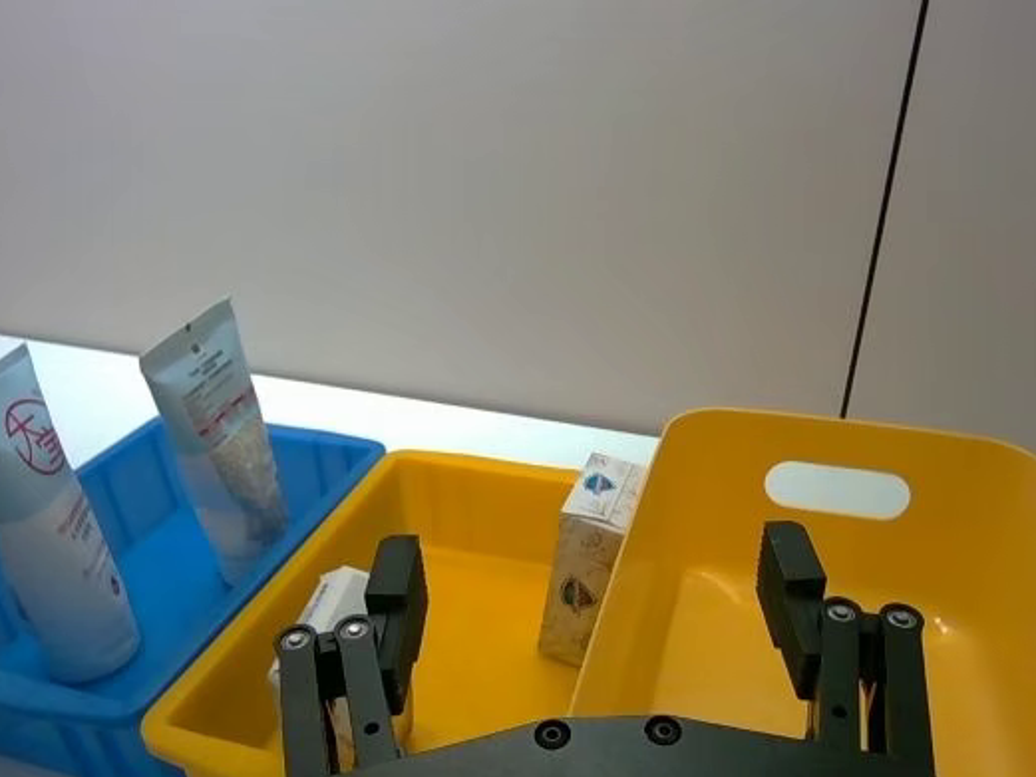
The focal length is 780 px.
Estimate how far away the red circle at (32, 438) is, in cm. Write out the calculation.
True size ≈ 3.7 cm
Edges: (18, 399), (46, 474)
Size in the image = sqrt((46 - 18)^2 + (474 - 399)^2) = 80 px
Distance = focal length * true size / size in the image = 780 * 3.7 / 80 = 36.1 cm
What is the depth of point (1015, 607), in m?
0.410
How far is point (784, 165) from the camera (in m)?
0.523
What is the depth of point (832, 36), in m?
0.475
